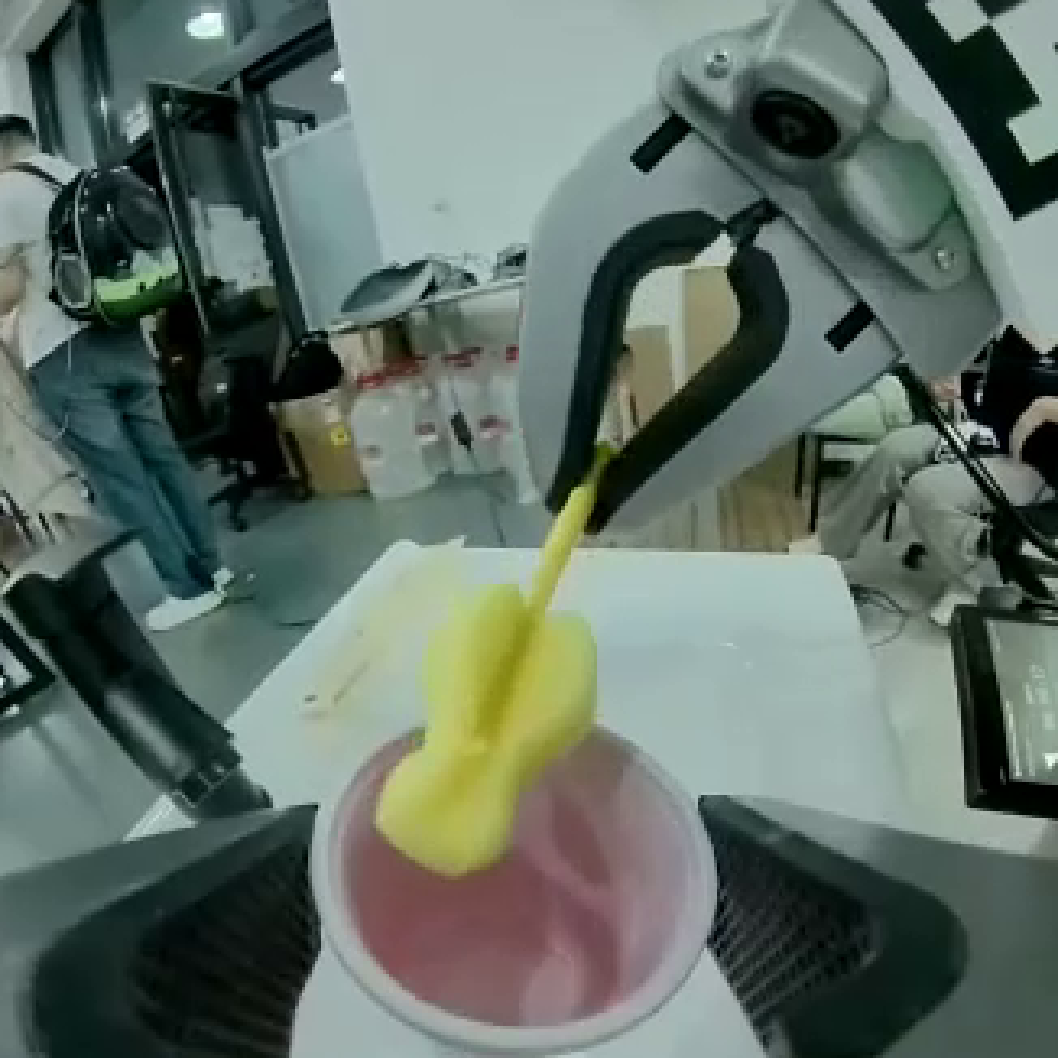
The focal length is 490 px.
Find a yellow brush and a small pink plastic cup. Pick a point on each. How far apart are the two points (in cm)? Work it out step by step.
Yellow brush: at (507, 673), depth ≈ 8.5 cm
Small pink plastic cup: at (602, 903), depth ≈ 8.5 cm
Gap in the image plane ≈ 5.1 cm
Depth gap = 8.5 − 8.5 = 0.0 cm
Straight-line distance = √(gap in the image plane² + depth gap²) = √(5.1² + 0.0²) = 5.1 cm
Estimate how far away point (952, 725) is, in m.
0.910
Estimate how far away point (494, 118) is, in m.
1.729
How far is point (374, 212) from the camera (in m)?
2.119
